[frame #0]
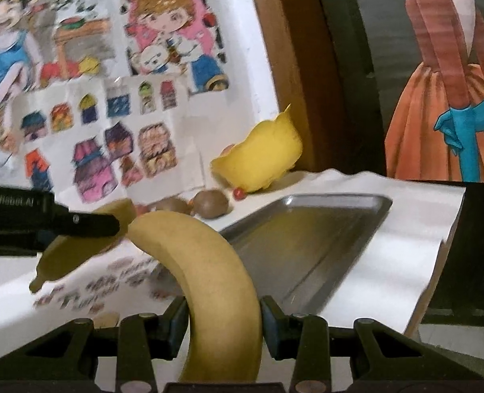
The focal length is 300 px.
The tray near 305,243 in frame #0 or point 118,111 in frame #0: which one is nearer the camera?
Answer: The tray near 305,243 in frame #0.
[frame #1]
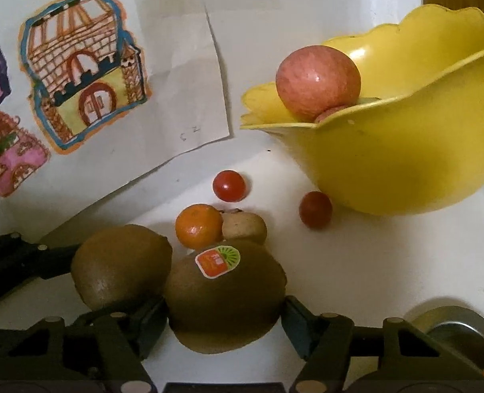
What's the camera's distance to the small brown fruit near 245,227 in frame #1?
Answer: 187 mm.
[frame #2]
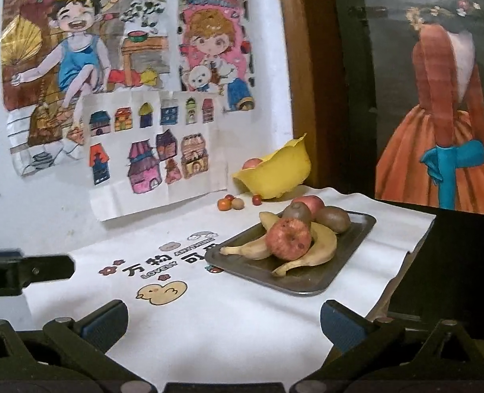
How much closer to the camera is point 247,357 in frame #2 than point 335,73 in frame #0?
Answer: 520 mm.
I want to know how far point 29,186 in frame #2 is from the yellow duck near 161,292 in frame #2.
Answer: 321 mm.
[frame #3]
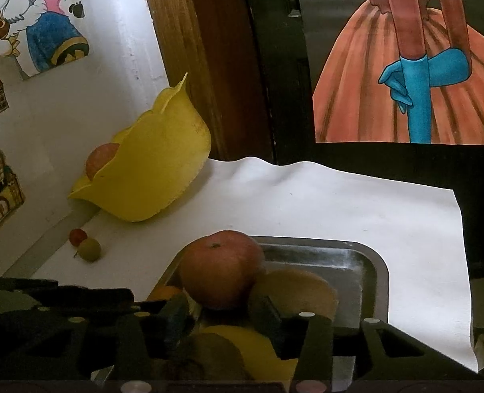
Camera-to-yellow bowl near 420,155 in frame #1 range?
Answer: 117 mm.
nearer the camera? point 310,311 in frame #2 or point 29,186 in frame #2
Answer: Point 310,311 in frame #2.
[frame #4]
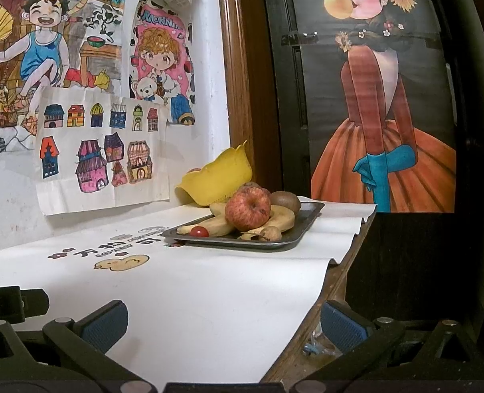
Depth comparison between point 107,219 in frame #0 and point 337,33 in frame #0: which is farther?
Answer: Point 337,33 in frame #0.
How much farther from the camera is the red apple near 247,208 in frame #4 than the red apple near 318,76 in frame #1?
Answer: 221 mm.
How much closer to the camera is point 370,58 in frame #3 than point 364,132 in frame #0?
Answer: 257 mm.
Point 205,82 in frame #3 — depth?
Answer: 449 mm.
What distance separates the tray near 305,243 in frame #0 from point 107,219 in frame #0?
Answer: 230 mm.
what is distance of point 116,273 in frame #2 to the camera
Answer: 430 mm.
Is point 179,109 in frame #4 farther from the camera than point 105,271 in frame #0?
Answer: Yes.
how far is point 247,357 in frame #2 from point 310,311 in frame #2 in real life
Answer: 97 mm.
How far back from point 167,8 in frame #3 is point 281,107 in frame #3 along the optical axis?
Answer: 274 mm.
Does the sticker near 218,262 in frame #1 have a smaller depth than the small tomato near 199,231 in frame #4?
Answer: Yes.
